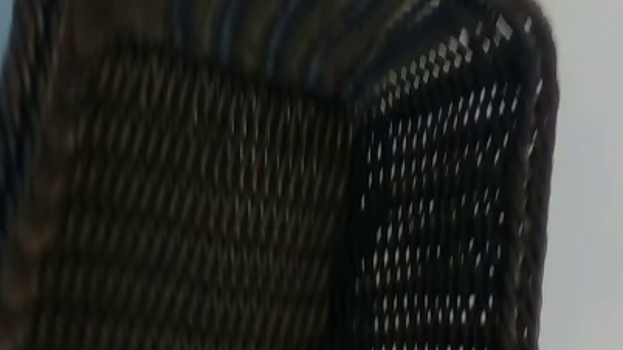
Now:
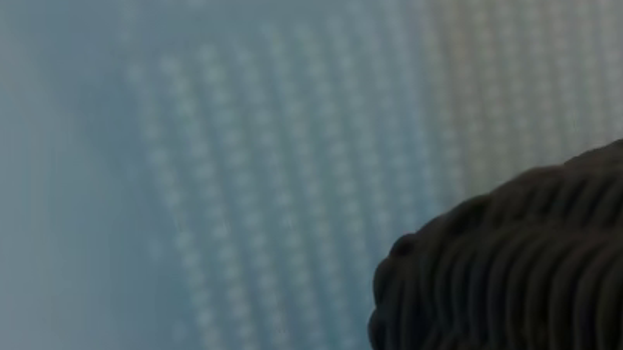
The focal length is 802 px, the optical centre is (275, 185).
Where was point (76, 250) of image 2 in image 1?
out of view
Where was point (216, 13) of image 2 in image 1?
[1, 44]
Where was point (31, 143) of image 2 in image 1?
out of view
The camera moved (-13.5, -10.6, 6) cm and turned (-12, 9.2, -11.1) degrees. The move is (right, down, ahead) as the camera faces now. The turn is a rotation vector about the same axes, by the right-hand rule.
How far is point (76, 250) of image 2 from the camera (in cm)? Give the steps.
In image 1: out of view, so can't triangulate
Depth ≈ 23.5 cm
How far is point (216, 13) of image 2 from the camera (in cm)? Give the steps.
In image 1: (1, 44)
Lens distortion: small
Corrected for the turn = (1, 44) rotated by (12, -9.2, 11.1) degrees = (-123, -228)
Disparity in x = -123 - 216 = -339 px
Pixels from centre = -123 - 275 = -398 px
Depth = (focal length × move right - pixels from centre × move ahead) / disparity = (802 × (-13.5) - (-398) × 6) / (-339) = (-10827 - (-2388)) / (-339) = -8439 / (-339) = 24.9 cm
